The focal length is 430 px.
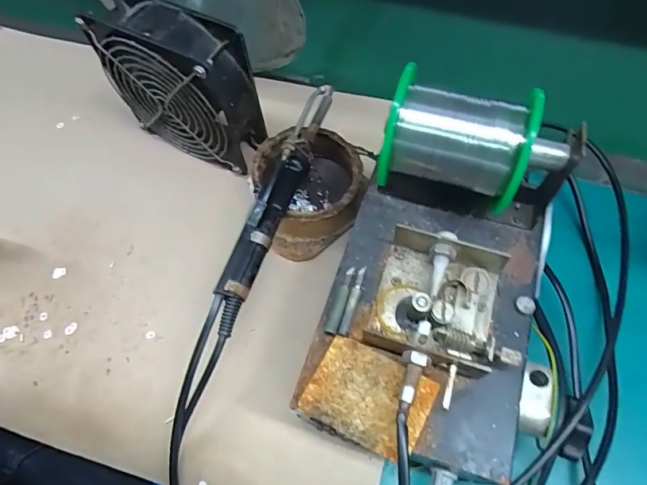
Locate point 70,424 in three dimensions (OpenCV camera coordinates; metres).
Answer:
(-0.175, 0.126, 0.299)

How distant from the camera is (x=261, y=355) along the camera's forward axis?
0.31m

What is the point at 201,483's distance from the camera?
0.912 ft

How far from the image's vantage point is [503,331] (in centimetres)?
23.7

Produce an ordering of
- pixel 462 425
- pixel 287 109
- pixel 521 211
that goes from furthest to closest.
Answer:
1. pixel 287 109
2. pixel 521 211
3. pixel 462 425

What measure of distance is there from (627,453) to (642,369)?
2.27 inches

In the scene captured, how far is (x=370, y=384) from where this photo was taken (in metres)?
0.22

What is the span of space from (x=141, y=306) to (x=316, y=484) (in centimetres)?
17.7

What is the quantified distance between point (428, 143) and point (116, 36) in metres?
0.22

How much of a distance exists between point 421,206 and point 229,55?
170 mm

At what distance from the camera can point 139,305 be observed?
1.071ft

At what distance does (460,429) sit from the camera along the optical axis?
21.6cm

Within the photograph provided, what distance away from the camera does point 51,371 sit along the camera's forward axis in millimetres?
306

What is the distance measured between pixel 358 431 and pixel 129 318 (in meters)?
0.20

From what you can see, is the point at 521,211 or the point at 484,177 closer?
the point at 484,177

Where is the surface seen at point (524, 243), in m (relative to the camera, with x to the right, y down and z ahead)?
(0.121, 0.001, 0.261)

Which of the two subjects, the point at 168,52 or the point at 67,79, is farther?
the point at 67,79

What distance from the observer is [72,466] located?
1.407 ft

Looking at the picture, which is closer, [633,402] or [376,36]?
[633,402]

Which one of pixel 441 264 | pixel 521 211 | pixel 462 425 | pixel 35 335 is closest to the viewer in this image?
pixel 462 425

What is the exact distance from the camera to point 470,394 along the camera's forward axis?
8.77 inches

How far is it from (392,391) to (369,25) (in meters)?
0.36

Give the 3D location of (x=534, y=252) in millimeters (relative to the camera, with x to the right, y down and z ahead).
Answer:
(126, 6, 257)
